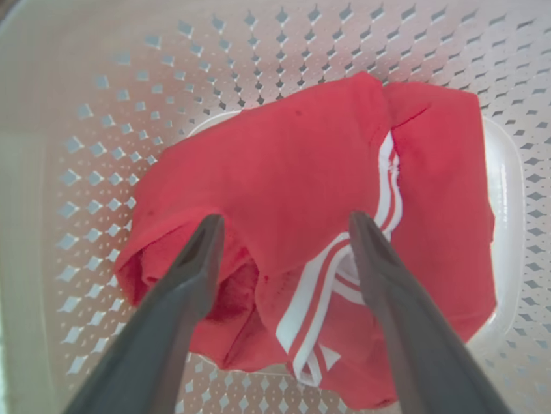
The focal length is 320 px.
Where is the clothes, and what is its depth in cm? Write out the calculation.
Location: (303, 167)
Edges: (143, 177), (492, 273)
Span in pixels = √((492 − 143)² + (273 − 177)²) = 362 px
Physical span ≈ 18.6 cm
Distance = focal length × physical span ÷ span in pixels = 320 × 18.6 ÷ 362 = 16.4 cm
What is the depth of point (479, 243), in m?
0.163
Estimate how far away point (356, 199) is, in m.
0.152
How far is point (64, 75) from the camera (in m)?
0.108
